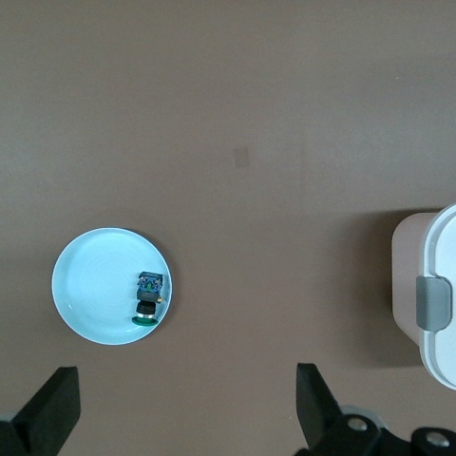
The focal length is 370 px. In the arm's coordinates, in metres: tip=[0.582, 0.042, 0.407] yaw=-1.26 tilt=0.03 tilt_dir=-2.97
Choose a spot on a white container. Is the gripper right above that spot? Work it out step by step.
White container: at (451, 254)
Going straight down, the gripper lands at: (207, 242)
Offset right in the image: about 0.286 m
Offset up in the image: about 0.003 m
Image right, in the arm's axes = (cos(yaw), sin(yaw)) = (cos(-1.26), sin(-1.26)) = (0.306, -0.952)
Image up, in the arm's axes = (-sin(yaw), cos(yaw)) = (0.952, 0.306)
Move = offset right * image right + offset up * image up = 0.286 * (0.306, -0.952) + 0.003 * (0.952, 0.306) = (0.090, -0.271) m
Goal = tip + move = (0.582, 0.042) + (0.090, -0.271) = (0.672, -0.229) m
Length of the move = sqrt(0.090^2 + (-0.271)^2) = 0.286 m
Lined up (within 0.02 m)? 0.286 >= 0.02, so no
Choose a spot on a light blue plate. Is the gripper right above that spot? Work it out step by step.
Light blue plate: at (99, 266)
Going straight down, the gripper lands at: (207, 242)
Offset right in the image: about -0.170 m
Offset up in the image: about -0.036 m
Image right, in the arm's axes = (cos(yaw), sin(yaw)) = (cos(-1.26), sin(-1.26)) = (0.306, -0.952)
Image up, in the arm's axes = (-sin(yaw), cos(yaw)) = (0.952, 0.306)
Move = offset right * image right + offset up * image up = -0.170 * (0.306, -0.952) + (-0.036) * (0.952, 0.306) = (-0.086, 0.151) m
Goal = tip + move = (0.582, 0.042) + (-0.086, 0.151) = (0.496, 0.193) m
Length of the move = sqrt((-0.086)^2 + 0.151^2) = 0.174 m
Lined up (within 0.02 m)? 0.174 >= 0.02, so no
